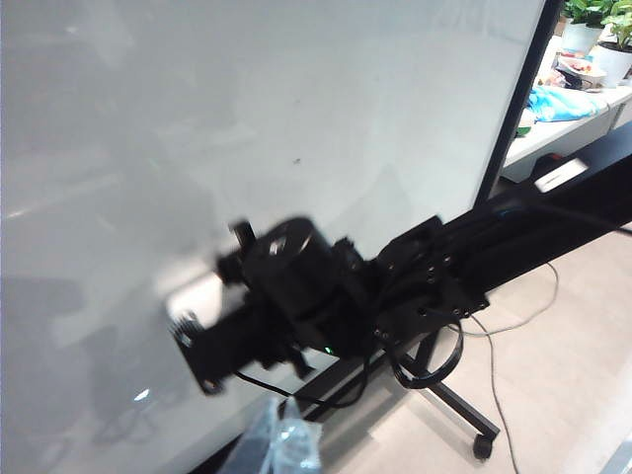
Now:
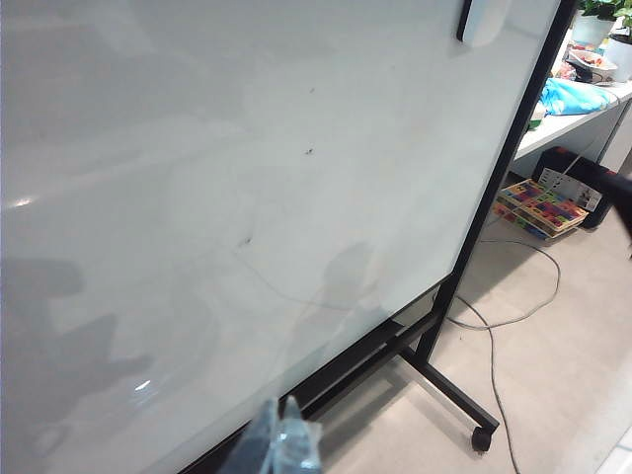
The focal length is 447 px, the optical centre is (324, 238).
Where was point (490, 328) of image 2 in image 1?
[489, 335]
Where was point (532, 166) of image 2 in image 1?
[527, 173]
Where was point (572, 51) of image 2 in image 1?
[561, 59]
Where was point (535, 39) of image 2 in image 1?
[520, 46]
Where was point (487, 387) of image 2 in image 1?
[487, 394]
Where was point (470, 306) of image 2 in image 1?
[469, 314]
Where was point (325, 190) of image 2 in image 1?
[318, 198]
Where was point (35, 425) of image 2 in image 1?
[34, 434]
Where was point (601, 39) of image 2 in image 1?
[591, 47]
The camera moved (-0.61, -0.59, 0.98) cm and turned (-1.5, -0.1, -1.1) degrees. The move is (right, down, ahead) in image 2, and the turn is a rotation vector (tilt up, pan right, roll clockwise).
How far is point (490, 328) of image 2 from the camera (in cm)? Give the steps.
Match in image 1: (489, 335)
Lens distortion: small
Without the rotation = (489, 335) rotated by (1.5, 0.1, 1.1) degrees = (487, 326)
Shift in x = 487 − 490 = -3 px, too small to triangulate
Estimated depth ≈ 163.1 cm
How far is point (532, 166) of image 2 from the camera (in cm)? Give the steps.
Match in image 1: (527, 173)
Lens distortion: small
Without the rotation = (527, 173) rotated by (1.5, 0.1, 1.1) degrees = (530, 165)
Shift in x = 530 − 532 = -2 px, too small to triangulate
Estimated depth ≈ 232.0 cm
